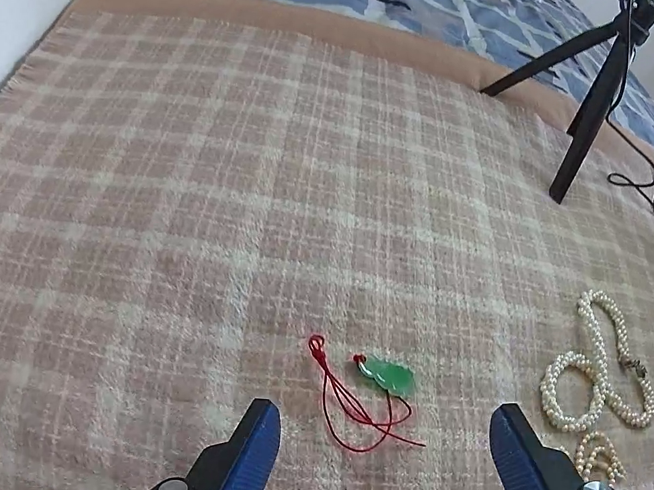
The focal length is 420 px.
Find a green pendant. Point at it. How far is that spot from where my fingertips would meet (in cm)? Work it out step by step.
Where the fingertips would meet: at (380, 411), depth ≈ 13.1 cm
Green pendant: at (388, 375), depth ≈ 19.6 cm
Ahead = object depth - fingertip depth = 19.6 - 13.1 = 6.5 cm
Right of the fingertips ≈ 0.4 cm
Down from the fingertips ≈ 0.0 cm
Total distance = sqrt(ahead^2 + right^2 + down^2) = sqrt(6.5^2 + 0.4^2 + 0.0^2) = 6.5 cm
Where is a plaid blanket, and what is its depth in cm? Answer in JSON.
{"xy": [198, 181], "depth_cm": 20.8}
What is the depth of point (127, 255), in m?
0.174
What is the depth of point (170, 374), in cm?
16.0
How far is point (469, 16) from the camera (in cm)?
53.3
